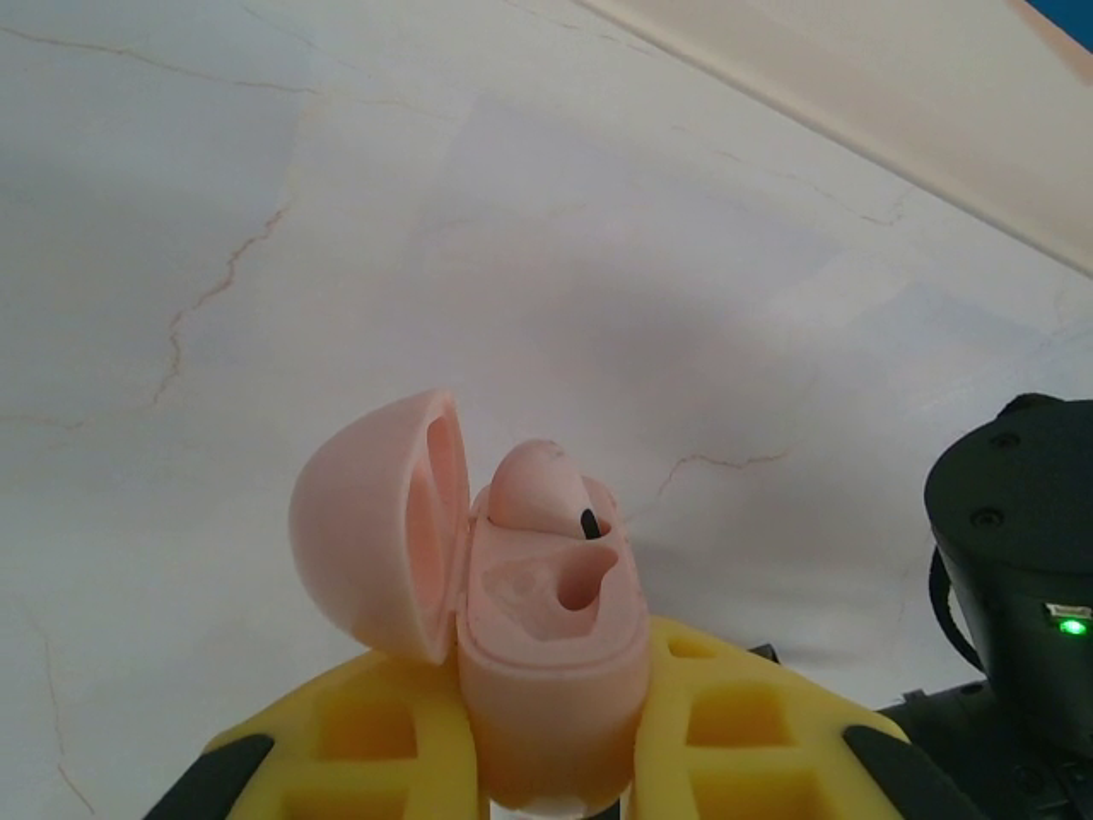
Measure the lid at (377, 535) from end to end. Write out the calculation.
Physical size ~ 2.8 cm
Edges: (367, 644), (389, 406)
Size in pixels = sqrt((389 - 367)**2 + (644 - 406)**2) = 239 px
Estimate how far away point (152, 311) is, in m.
0.23
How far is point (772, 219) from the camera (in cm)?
43.8
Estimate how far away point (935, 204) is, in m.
0.56
